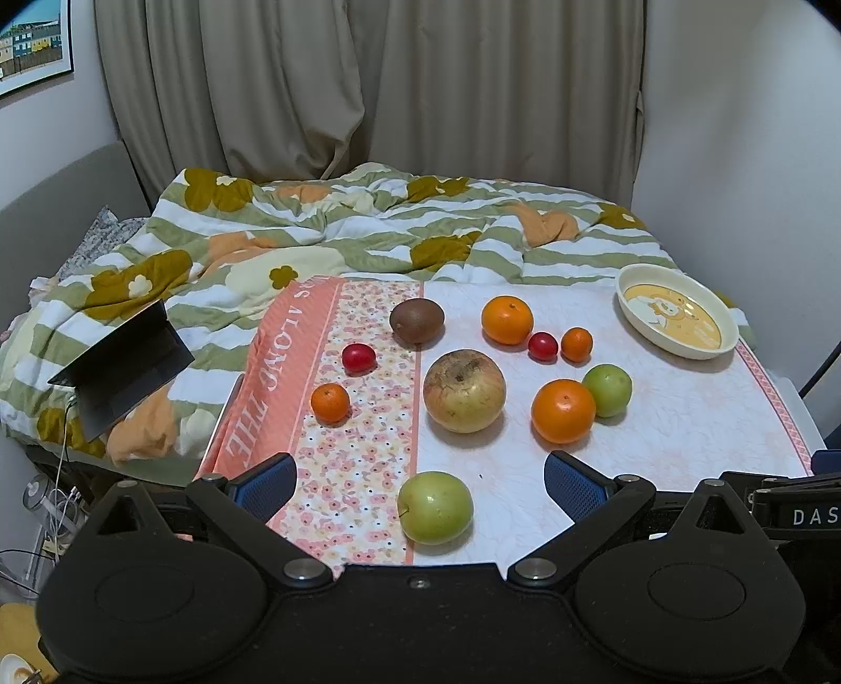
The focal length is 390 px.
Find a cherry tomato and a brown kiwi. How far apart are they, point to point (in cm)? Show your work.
Cherry tomato: at (359, 358), depth ≈ 39.6 cm
Brown kiwi: at (417, 321), depth ≈ 41.7 cm
Offset in the image plane ≈ 7.1 cm
Depth offset = 41.7 − 39.6 = 2.1 cm
Total distance = √(offset in the image plane² + depth offset²) = √(7.1² + 2.1²) = 7.4 cm
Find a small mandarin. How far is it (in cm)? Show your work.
Pixel: (330, 403)
Edge pixels: (310, 403), (349, 403)
Size in pixels = 349 − 310 = 39 px
Physical size ≈ 3.6 cm
Depth = focal length × physical size / size in pixels = 390 × 3.6 / 39 = 36.0 cm
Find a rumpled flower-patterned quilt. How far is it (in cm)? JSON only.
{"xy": [367, 221], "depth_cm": 100.6}
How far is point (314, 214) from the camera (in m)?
1.041
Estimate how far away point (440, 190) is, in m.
1.283
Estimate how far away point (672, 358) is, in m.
0.421
